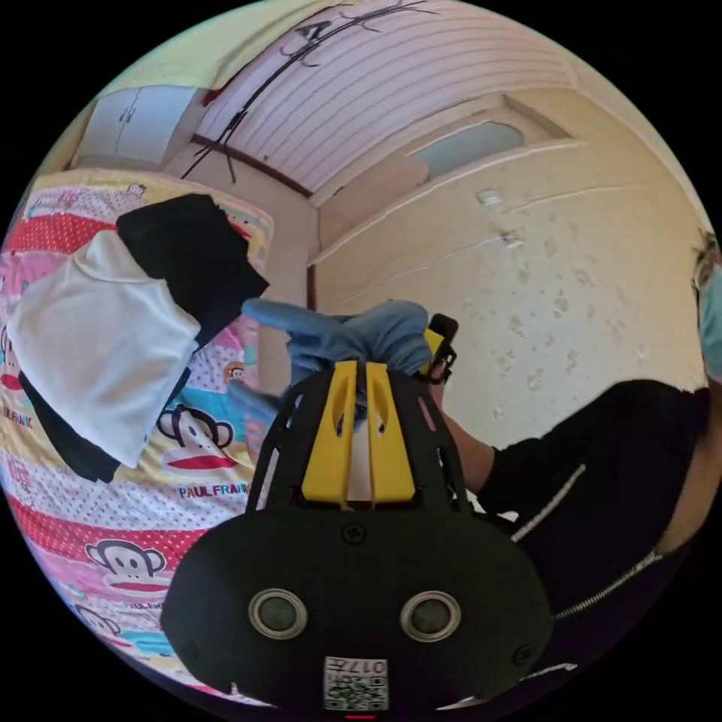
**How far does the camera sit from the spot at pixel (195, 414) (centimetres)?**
Approx. 44.6cm

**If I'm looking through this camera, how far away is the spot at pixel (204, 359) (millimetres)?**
Approx. 472mm

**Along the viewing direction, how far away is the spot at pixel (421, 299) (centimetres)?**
Approx. 107.5cm

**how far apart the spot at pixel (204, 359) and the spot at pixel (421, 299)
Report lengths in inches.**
Approx. 39.6in

